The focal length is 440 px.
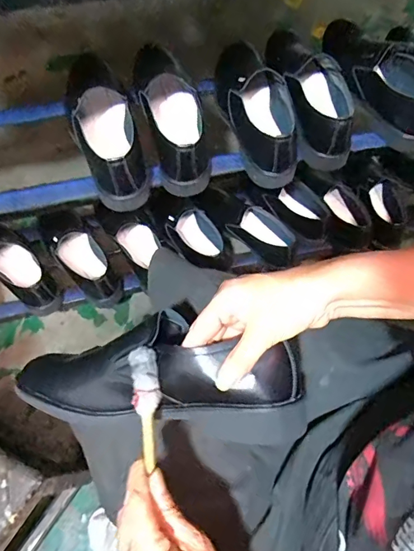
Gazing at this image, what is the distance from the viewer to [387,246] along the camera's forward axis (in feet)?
2.906

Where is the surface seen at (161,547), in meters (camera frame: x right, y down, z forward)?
(-0.030, 0.181, 0.296)

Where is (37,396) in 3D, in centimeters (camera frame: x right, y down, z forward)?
(-15.4, 11.0, 40.9)

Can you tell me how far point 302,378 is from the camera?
452 mm

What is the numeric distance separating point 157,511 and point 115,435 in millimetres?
178

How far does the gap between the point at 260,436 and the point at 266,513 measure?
11.2 cm

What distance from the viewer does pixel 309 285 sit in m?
0.323

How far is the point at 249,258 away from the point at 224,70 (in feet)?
1.208

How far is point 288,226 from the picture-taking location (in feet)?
2.969

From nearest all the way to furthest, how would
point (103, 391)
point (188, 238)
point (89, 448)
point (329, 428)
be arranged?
point (103, 391), point (329, 428), point (89, 448), point (188, 238)

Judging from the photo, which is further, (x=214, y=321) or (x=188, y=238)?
(x=188, y=238)

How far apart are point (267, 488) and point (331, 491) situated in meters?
0.070

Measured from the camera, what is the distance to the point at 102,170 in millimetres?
566

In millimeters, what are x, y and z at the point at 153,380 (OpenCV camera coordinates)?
(-42, 83, 351)

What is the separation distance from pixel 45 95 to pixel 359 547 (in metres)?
1.328

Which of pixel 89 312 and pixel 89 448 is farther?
pixel 89 312

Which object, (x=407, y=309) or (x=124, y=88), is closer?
(x=407, y=309)

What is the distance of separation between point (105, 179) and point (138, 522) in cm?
41.2

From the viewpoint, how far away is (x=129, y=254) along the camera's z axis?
0.907m

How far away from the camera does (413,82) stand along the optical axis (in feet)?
2.270

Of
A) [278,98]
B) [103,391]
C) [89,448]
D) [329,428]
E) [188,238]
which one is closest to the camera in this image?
[103,391]

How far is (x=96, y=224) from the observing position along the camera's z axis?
0.917 meters

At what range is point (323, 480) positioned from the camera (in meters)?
0.387
